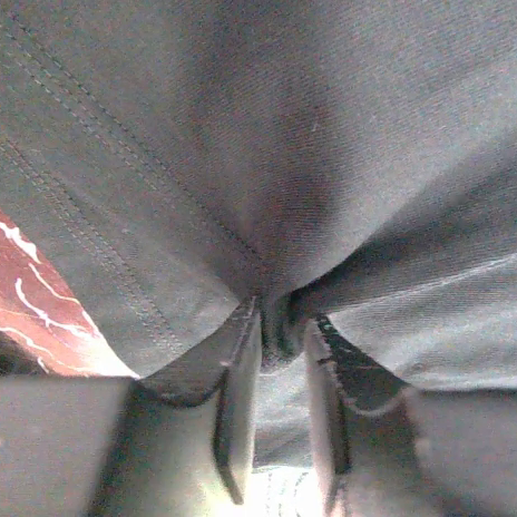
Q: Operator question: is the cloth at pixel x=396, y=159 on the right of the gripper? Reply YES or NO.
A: YES
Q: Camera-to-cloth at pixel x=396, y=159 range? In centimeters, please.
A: Its depth is about 10.9 cm.
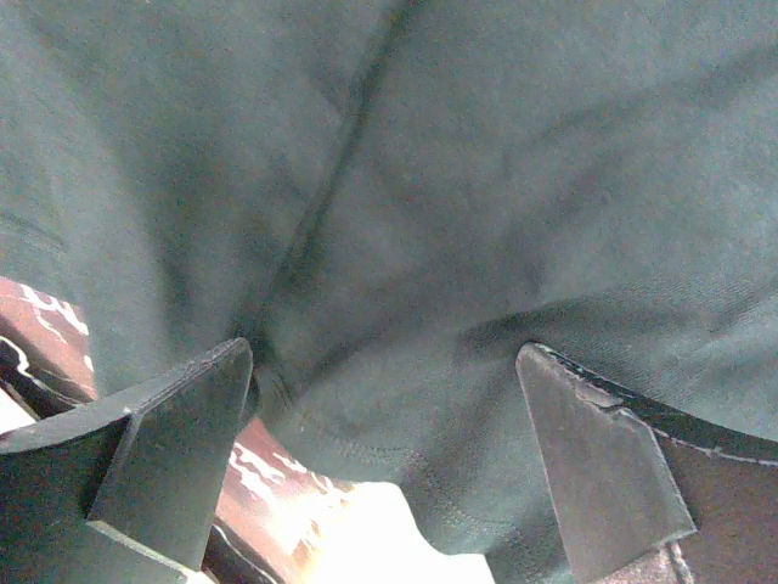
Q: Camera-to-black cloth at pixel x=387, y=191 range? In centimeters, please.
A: Its depth is about 13.6 cm.
